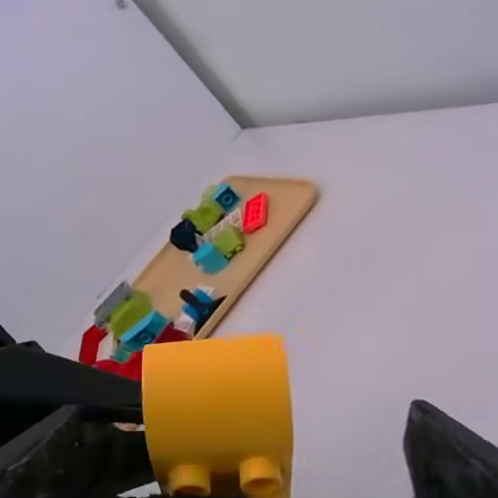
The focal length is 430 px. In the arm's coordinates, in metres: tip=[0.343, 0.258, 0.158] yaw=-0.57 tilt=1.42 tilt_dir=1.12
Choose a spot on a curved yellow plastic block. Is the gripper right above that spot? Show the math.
Curved yellow plastic block: pixel (217, 397)
Going straight down, the gripper lands at: (246, 427)
Error right in the image ≈ 0.000 m
Error up in the image ≈ 0.001 m
Image right, in the arm's axes = (cos(yaw), sin(yaw)) = (cos(-0.57), sin(-0.57)) = (0.842, -0.540)
Image up, in the arm's axes = (-sin(yaw), cos(yaw)) = (0.540, 0.842)
Move = error right × image right + error up × image up = 0.000 × (0.842, -0.540) + 0.001 × (0.540, 0.842) = (0.001, 0.001) m
New position = tip + move = (0.343, 0.258) + (0.001, 0.001) = (0.344, 0.259) m
Distance to move = √(0.001² + 0.001²) = 0.001 m
Lined up (within 0.02 m)? 0.001 < 0.02, so yes
